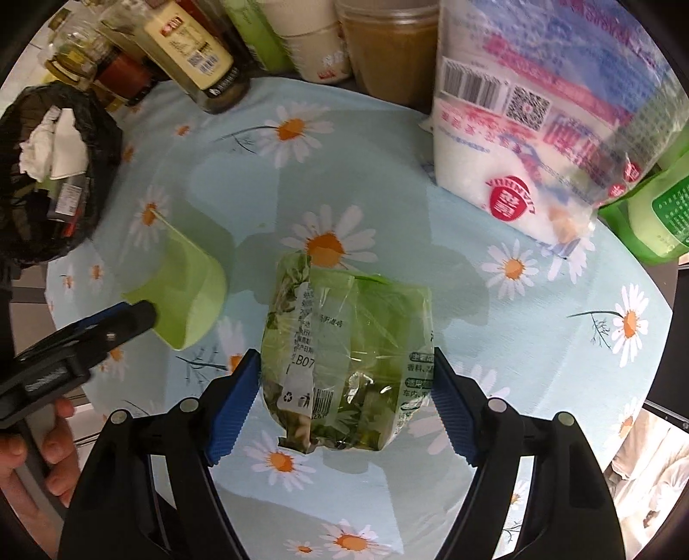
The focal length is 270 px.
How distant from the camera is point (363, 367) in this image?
100 mm

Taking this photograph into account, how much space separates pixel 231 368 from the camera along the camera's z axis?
0.169 metres

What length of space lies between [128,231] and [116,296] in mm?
70

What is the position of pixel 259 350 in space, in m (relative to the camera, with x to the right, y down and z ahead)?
(-0.054, 0.042, 0.164)

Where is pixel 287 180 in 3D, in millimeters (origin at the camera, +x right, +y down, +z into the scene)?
(-37, -71, 166)

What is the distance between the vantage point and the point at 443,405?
0.090m

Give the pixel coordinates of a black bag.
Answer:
[56,172]

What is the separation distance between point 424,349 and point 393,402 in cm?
2.5

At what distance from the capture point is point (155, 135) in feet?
0.682

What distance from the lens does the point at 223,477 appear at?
169 millimetres

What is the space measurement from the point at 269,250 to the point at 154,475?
0.305m

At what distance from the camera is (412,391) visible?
0.319 ft

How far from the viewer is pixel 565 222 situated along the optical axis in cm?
10.3

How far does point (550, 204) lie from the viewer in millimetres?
102

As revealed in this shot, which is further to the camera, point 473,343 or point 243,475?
point 243,475

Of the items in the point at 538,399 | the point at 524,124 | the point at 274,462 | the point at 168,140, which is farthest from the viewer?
the point at 168,140

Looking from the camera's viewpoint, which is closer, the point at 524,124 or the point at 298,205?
the point at 524,124

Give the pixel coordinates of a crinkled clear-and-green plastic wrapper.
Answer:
[345,358]

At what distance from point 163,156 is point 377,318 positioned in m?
0.261

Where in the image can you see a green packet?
(659, 216)
